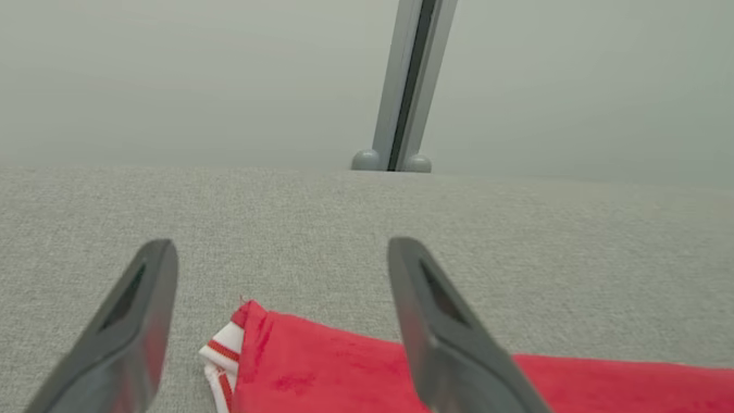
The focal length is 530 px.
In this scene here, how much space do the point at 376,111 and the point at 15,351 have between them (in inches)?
23.67

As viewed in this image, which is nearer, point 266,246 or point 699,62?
point 266,246

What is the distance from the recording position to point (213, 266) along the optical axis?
29.2 centimetres

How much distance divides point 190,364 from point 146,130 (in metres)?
0.55

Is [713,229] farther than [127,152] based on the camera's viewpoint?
No

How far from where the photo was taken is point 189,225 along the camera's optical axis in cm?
32.7

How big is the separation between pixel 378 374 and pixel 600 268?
19.5cm

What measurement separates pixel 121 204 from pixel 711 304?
0.37 m

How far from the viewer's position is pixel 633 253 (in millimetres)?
378

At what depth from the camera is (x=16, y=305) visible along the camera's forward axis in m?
0.24

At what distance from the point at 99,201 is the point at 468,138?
22.48 inches

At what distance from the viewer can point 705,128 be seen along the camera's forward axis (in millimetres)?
854

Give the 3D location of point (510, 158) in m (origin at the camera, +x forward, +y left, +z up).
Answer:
(0.827, -0.211, 0.072)

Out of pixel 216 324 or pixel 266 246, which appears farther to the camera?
pixel 266 246

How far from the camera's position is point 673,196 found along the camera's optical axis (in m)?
0.48

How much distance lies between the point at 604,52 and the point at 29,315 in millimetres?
759

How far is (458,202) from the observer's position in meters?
0.41

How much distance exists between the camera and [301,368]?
20.4 cm

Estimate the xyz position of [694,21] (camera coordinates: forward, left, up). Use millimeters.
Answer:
(760, -433, 247)

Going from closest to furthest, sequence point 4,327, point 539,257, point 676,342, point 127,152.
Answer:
point 4,327, point 676,342, point 539,257, point 127,152

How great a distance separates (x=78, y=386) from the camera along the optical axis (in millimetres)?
66

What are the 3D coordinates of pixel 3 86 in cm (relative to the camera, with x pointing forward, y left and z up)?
(63.2, 47.0, 15.7)

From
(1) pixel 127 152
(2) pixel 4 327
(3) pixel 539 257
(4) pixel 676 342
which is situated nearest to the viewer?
(2) pixel 4 327
